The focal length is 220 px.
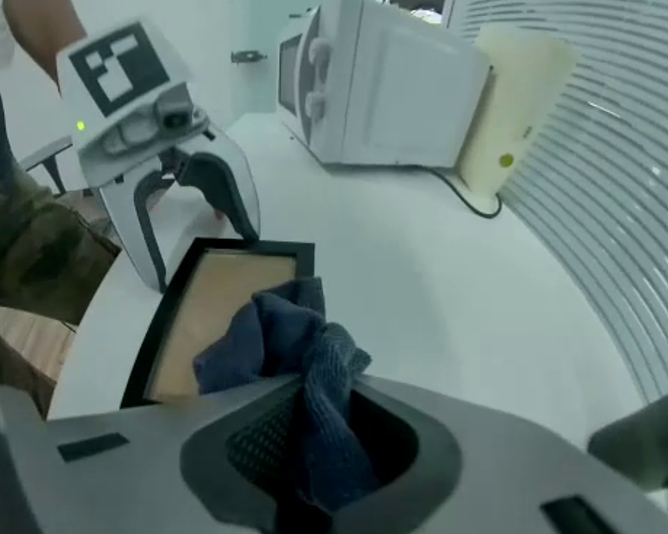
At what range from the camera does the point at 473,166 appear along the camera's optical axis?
14.48 inches

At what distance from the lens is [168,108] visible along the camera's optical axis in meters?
0.100

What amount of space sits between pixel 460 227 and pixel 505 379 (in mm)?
210

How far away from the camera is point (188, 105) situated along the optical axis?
0.107 meters

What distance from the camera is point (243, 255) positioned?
186mm

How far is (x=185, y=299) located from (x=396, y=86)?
36.0 centimetres

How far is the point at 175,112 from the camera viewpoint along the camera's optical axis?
0.344 feet

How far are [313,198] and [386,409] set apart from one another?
0.263 meters

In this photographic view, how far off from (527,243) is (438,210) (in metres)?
0.167

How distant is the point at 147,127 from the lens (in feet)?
0.341

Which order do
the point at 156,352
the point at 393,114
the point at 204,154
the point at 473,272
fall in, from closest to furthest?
1. the point at 156,352
2. the point at 204,154
3. the point at 473,272
4. the point at 393,114

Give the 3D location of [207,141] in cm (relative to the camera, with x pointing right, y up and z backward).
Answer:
(-10.0, 10.0, -14.6)

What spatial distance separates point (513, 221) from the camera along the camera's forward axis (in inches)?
13.11

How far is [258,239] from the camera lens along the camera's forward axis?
19.4 centimetres

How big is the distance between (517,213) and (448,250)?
0.263 meters

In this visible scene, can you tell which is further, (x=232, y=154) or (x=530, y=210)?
(x=530, y=210)

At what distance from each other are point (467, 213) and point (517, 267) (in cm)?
11.6

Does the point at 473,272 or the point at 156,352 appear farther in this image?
the point at 473,272

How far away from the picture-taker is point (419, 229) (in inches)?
10.55

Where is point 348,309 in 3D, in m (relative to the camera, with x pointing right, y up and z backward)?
(0.012, -0.034, -0.175)

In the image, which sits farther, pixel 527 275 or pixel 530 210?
pixel 530 210

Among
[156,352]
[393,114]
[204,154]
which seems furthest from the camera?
[393,114]

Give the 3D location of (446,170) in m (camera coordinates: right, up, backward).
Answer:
(0.240, 0.205, -0.420)
